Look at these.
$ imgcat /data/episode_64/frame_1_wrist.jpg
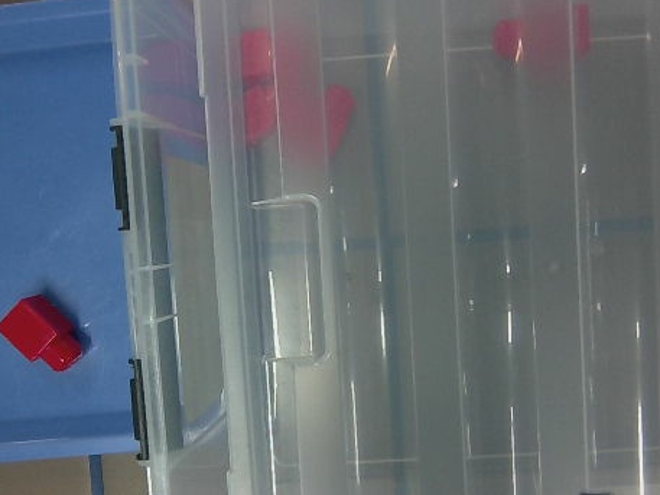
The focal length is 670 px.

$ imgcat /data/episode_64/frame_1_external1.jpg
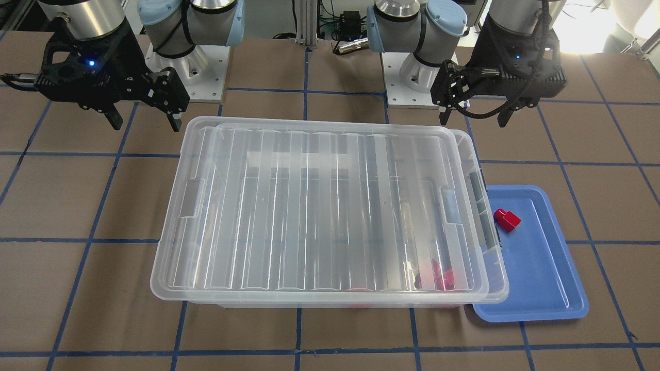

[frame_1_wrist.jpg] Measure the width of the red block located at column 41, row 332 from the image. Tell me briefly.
Just about 0.059 m.
